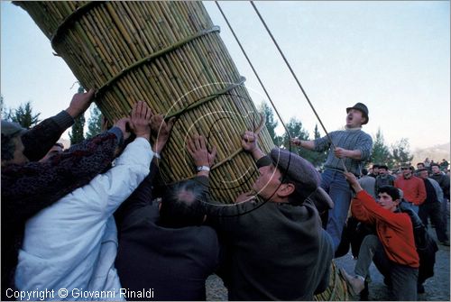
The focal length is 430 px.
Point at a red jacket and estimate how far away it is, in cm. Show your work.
Pixel: (388, 229)
Opposite edges: (357, 193), (418, 266)
Apparent span = sqrt((418 - 357)^2 + (266 - 193)^2) = 95 px
True span: about 96.8 cm
Depth = focal length * true span / apparent span = 430 * 96.8 / 95 = 438.1 cm
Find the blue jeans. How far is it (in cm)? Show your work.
Pixel: (339, 202)
Opposite edges: (335, 171), (335, 250)
Apparent span = 250 - 171 = 79 px
True span: about 72.4 cm
Depth = focal length * true span / apparent span = 430 * 72.4 / 79 = 394.1 cm
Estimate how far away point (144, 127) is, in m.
2.657
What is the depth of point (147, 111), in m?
2.670
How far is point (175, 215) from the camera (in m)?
2.558
